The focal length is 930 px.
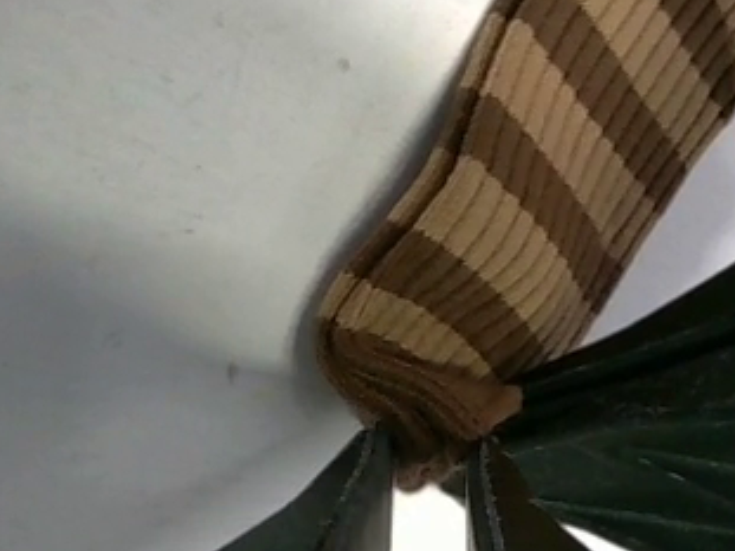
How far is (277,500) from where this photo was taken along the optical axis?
171 millimetres

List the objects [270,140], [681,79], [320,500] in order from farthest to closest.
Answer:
[681,79], [270,140], [320,500]

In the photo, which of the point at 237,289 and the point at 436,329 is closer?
the point at 237,289

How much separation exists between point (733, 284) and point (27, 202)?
0.111m

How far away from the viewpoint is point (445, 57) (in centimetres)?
15.4

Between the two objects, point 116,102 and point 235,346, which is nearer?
point 116,102

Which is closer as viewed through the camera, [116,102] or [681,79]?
[116,102]

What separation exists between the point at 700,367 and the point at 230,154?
0.272 ft

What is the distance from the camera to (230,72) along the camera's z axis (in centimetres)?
13.0

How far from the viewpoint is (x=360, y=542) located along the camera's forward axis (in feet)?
0.347

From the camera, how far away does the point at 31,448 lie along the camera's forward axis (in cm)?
13.3

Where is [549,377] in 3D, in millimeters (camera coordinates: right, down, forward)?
(34, 19, 171)

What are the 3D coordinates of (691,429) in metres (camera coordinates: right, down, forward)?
(0.055, 0.026, 0.151)

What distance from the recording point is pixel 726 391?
0.143 meters

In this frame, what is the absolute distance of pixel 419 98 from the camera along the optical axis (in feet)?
0.504

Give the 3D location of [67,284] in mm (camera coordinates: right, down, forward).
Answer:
(-39, 1, 127)

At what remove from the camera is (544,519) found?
3.99 inches

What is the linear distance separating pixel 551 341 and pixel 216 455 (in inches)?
2.91

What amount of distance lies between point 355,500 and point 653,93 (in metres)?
0.115

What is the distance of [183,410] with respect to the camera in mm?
148

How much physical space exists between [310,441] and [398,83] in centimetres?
6.6

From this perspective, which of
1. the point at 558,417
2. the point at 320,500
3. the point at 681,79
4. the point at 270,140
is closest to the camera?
the point at 320,500
